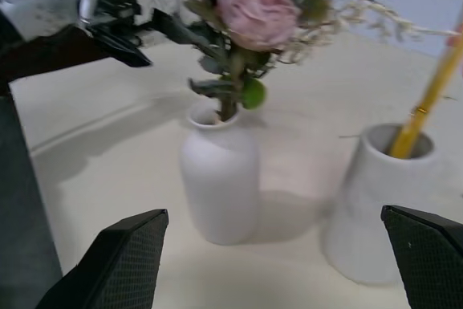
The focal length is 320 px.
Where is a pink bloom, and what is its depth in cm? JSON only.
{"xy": [261, 23], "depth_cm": 18.0}
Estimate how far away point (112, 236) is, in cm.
7.3
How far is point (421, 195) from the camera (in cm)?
23.7
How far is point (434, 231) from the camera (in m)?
0.075
